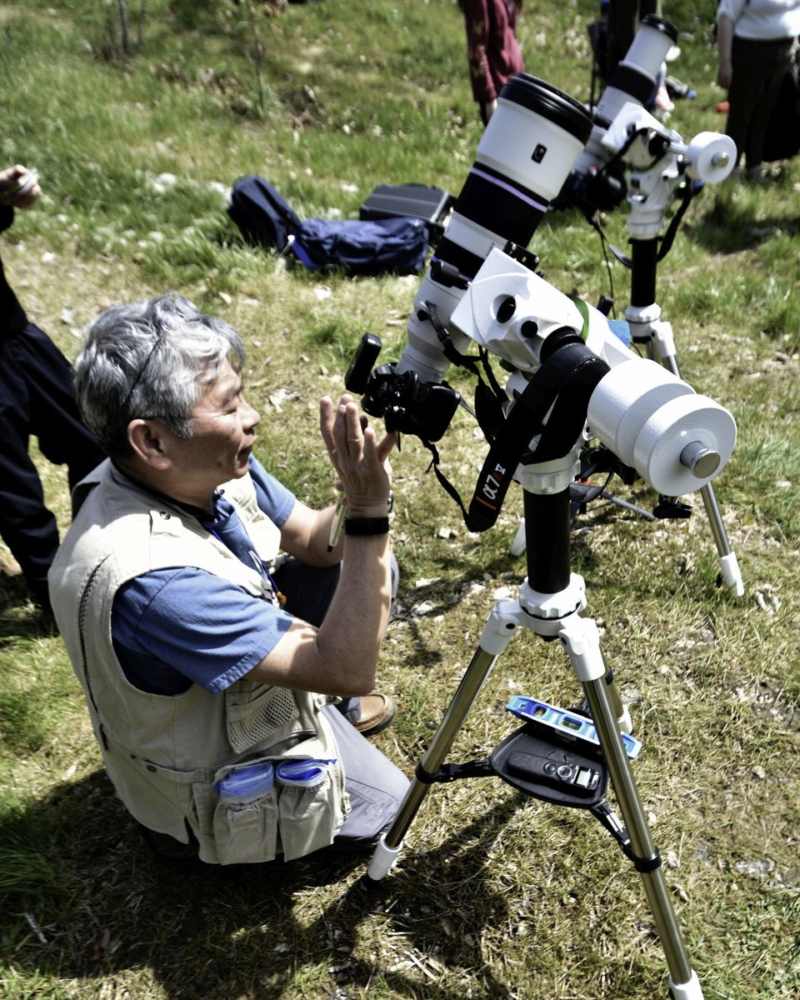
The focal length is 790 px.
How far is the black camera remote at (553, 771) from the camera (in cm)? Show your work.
Edge pixels: (506, 762), (598, 784)
Physical size: about 25.8 cm
Size in pixels = sqrt((598 - 506)^2 + (784 - 762)^2) = 95 px
Depth = focal length * physical size / size in pixels = 790 * 25.8 / 95 = 214.5 cm
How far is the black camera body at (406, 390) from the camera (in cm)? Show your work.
Edge pixels: (352, 363), (447, 429)
Physical size: about 27.1 cm
Size in pixels = sqrt((447 - 352)^2 + (429 - 363)^2) = 116 px
Depth = focal length * physical size / size in pixels = 790 * 27.1 / 116 = 184.6 cm
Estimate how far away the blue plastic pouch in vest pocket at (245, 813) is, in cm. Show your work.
Edge pixels: (241, 765), (248, 863)
Physical size: about 27.4 cm
Size in pixels = sqrt((248 - 241)^2 + (863 - 765)^2) = 98 px
Depth = focal length * physical size / size in pixels = 790 * 27.4 / 98 = 220.9 cm
